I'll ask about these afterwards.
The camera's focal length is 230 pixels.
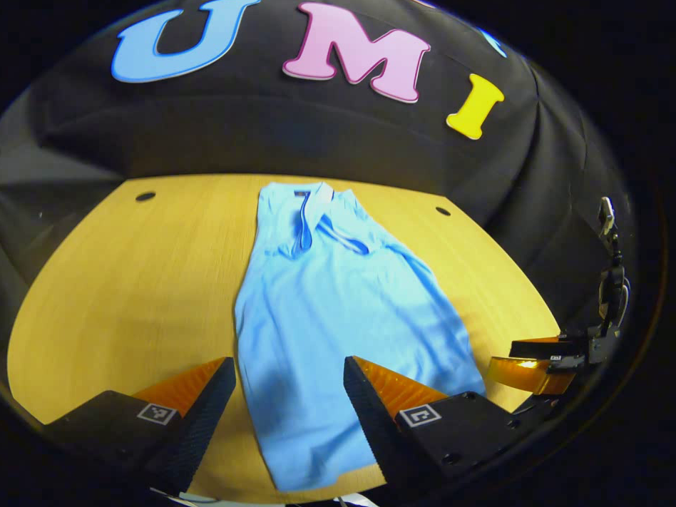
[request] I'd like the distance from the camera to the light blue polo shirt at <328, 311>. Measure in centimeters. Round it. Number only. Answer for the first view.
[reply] 27
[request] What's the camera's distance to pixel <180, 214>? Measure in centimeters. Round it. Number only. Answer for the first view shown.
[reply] 36
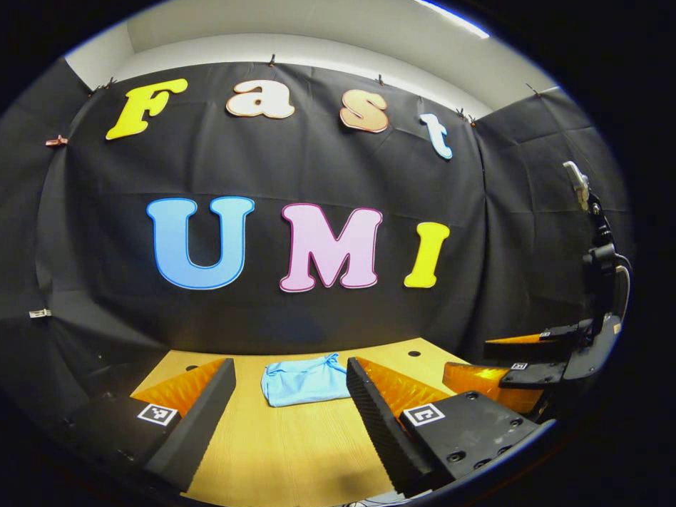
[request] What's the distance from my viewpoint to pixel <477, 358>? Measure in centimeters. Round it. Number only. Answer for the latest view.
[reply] 90
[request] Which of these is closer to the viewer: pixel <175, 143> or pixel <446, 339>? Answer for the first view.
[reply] pixel <446, 339>
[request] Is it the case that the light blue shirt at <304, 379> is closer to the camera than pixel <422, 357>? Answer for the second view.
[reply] Yes
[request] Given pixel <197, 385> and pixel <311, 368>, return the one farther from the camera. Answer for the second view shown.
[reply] pixel <311, 368>
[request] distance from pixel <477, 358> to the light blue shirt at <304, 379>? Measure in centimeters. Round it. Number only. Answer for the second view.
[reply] 89
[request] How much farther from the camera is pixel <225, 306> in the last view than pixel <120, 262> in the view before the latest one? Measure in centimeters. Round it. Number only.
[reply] 42
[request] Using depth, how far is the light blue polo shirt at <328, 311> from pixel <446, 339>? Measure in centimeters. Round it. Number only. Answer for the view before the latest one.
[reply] 17
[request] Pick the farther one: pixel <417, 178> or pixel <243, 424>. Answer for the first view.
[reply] pixel <417, 178>
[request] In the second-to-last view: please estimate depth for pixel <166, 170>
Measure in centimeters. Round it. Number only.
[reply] 45
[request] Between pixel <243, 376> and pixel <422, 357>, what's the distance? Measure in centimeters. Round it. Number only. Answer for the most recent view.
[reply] 67
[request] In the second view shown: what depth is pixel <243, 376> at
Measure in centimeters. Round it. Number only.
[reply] 60
